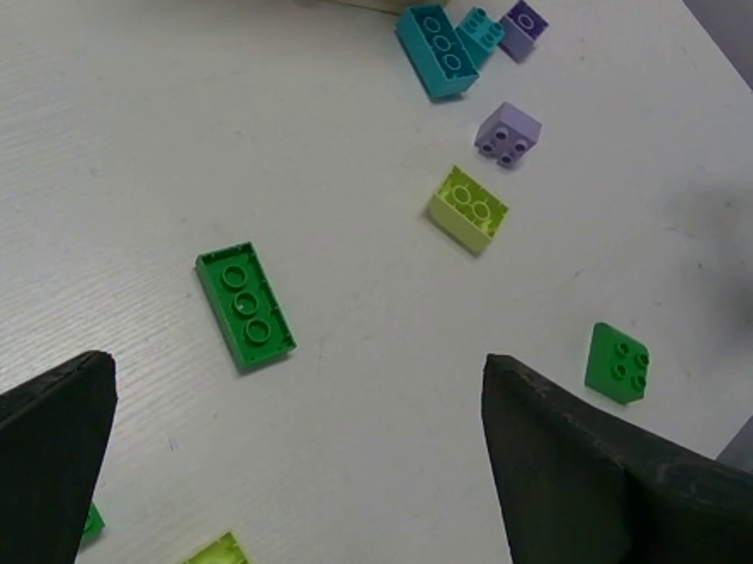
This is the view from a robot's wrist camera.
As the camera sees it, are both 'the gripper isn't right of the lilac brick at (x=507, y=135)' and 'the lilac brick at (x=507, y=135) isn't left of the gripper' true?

yes

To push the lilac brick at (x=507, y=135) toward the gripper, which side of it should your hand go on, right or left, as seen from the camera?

right

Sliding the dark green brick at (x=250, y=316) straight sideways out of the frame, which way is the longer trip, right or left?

right

